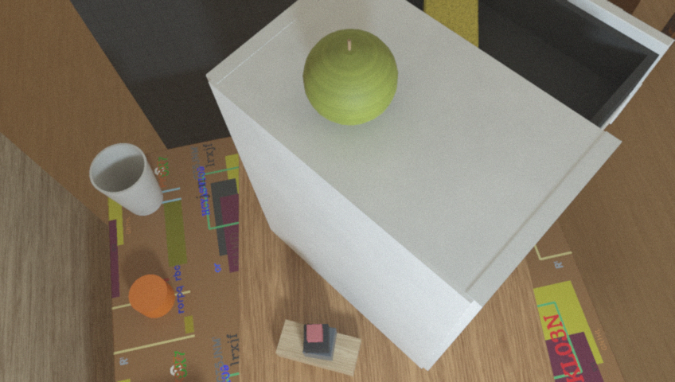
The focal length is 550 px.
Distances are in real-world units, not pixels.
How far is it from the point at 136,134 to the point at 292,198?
5.213ft

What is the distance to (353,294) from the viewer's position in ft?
2.344

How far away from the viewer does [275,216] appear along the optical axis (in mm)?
730

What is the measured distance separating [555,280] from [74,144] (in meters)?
1.773

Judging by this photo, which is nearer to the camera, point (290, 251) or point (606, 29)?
point (606, 29)

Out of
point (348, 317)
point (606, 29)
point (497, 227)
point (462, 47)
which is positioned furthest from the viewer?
point (348, 317)

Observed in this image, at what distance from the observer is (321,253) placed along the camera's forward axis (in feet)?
2.223

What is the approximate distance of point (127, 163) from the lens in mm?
823

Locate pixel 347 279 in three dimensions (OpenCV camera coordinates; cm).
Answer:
(1.2, 10.9, 67.8)

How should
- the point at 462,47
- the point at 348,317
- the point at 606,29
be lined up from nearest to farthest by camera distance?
the point at 462,47 → the point at 606,29 → the point at 348,317

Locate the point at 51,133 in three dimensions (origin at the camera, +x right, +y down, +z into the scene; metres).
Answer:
(-1.047, -0.211, 2.018)

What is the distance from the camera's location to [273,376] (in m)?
0.745

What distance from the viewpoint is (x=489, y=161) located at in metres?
0.452

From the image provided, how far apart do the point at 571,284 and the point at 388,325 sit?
0.283 metres

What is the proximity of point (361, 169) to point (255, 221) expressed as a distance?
41.9 centimetres

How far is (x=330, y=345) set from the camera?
0.694 meters

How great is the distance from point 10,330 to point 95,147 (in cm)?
138.6

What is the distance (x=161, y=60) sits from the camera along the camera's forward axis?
1.088 m

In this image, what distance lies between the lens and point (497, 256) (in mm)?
417

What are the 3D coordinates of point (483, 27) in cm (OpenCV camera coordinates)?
(16.4, -18.4, 61.9)

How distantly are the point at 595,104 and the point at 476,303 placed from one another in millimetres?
290

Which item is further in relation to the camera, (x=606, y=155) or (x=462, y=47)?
(x=462, y=47)

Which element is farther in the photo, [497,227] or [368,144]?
[368,144]
